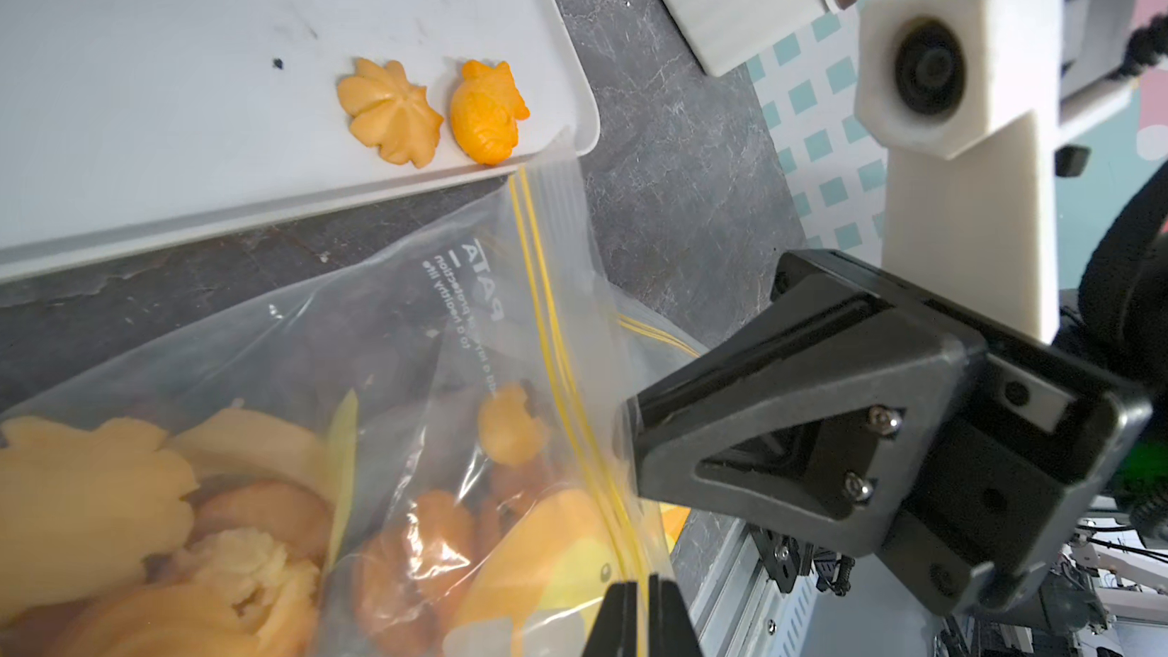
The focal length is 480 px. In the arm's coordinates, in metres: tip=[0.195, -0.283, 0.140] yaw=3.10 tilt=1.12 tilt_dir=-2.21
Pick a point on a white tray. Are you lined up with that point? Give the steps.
White tray: pixel (134, 129)
Spot straight below the gripper: (413, 581)
Offset right in the image ≈ -0.096 m
Offset up in the image ≈ 0.121 m
Image right, in the arm's axes = (cos(yaw), sin(yaw)) = (cos(3.10), sin(3.10)) = (-0.999, 0.042)
Image up, in the arm's axes = (-sin(yaw), cos(yaw)) = (-0.042, -0.999)
Move = offset right × image right + offset up × image up = -0.096 × (-0.999, 0.042) + 0.121 × (-0.042, -0.999) = (0.091, -0.125) m
Target = tip + move = (0.195, -0.283) + (0.091, -0.125) = (0.286, -0.408) m
Length of the move = √(0.091² + (-0.125)²) = 0.155 m
Lined up (within 0.02 m)? 0.155 ≥ 0.02, so no
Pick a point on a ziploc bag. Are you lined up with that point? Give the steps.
Ziploc bag: pixel (295, 539)
Spot straight below the gripper: (413, 581)
Offset right in the image ≈ -0.034 m
Offset up in the image ≈ 0.012 m
Image right, in the arm's axes = (cos(yaw), sin(yaw)) = (cos(3.10), sin(3.10)) = (-0.999, 0.042)
Image up, in the arm's axes = (-sin(yaw), cos(yaw)) = (-0.042, -0.999)
Move = offset right × image right + offset up × image up = -0.034 × (-0.999, 0.042) + 0.012 × (-0.042, -0.999) = (0.033, -0.013) m
Target = tip + move = (0.195, -0.283) + (0.033, -0.013) = (0.228, -0.296) m
Length of the move = √(0.033² + (-0.013)²) = 0.035 m
Lined up (within 0.02 m)? 0.035 ≥ 0.02, so no
